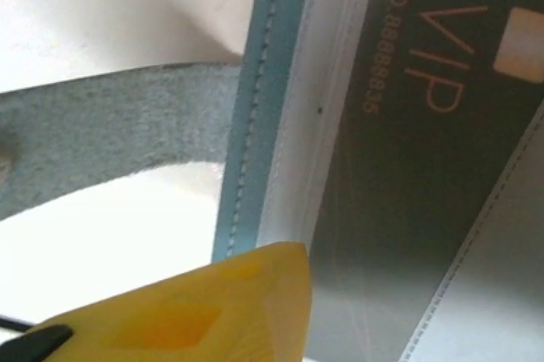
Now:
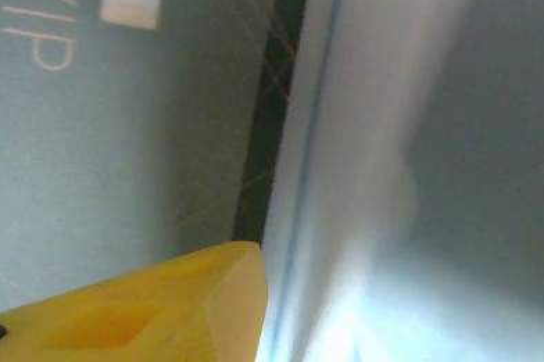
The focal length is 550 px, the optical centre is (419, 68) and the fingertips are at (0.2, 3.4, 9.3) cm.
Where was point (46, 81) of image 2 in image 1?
[431, 121]
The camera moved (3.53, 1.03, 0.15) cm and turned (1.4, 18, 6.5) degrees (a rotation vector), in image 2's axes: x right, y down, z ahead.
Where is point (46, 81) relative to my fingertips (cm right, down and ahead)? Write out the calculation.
In image 1: (431, 121)
Lens distortion: small
Corrected for the turn = (431, 121) rotated by (-1.4, -18, -6.5) degrees = (261, 146)
Parallax in x = 261 − 46 = 215 px
Pixels from centre = 261 − 419 = -158 px
Depth = (focal length × move right − pixels from centre × move ahead) / parallax = (550 × 3.53 − (-158) × 0.15) / 215 = (1941.5 − (-23.7)) / 215 = 1965.2 / 215 = 9.1 cm
Right of the camera = (x − centre x) × depth / focal length = (46 − 419) × 9.1 / 550 = -6.2 cm
Down from the camera = (y − centre y) × depth / focal length = (81 − 68) × 9.1 / 550 = 0.2 cm
From the fingertips = (right, down, depth) − fingertips = (-6.2, 0.2, 9.1) − (0.2, 3.4, 9.3) = (-6.4, -3.2, -0.2) cm
Between the fingers? no
